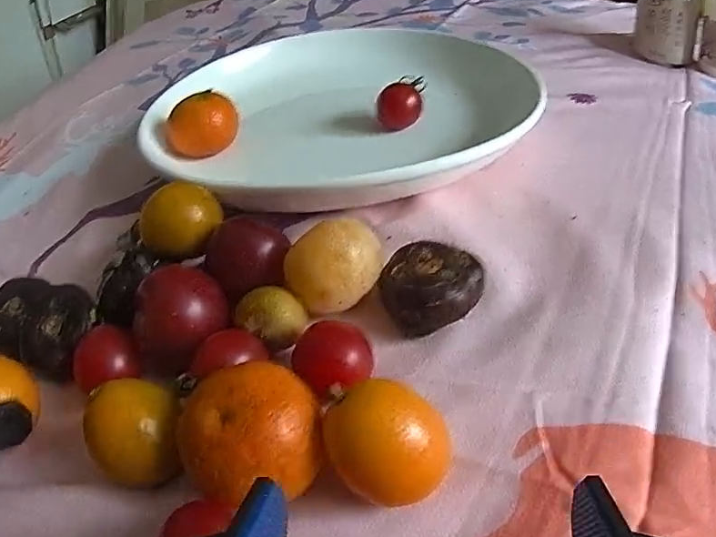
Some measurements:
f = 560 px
If the orange @ column 247, row 420 were pushed directly away from the centre of the photo, which way would it move in the image, left or right?
left
In a horizontally flipped copy of this image, which side of the dark red tomato @ column 106, row 354 would the orange @ column 247, row 420 be on, right or left?
left
If you cropped inward from the right edge of this photo, which would be cut off first, the yellow fruit @ column 334, row 264 or the dark red tomato @ column 106, row 354?
the yellow fruit
